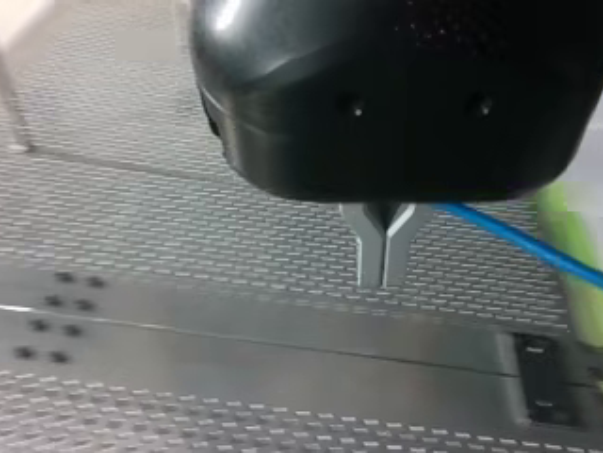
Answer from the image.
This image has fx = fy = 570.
Question: Guess how far pixel (455, 236) is from the lens. [centimeters] Round it. Number only.
Answer: 68

Question: Depth reading at pixel (402, 295) in centimeters? Round it. Number only.
Answer: 60

Question: Which is closer to where the photo was taken from, pixel (424, 295) or pixel (178, 382)?
Answer: pixel (178, 382)

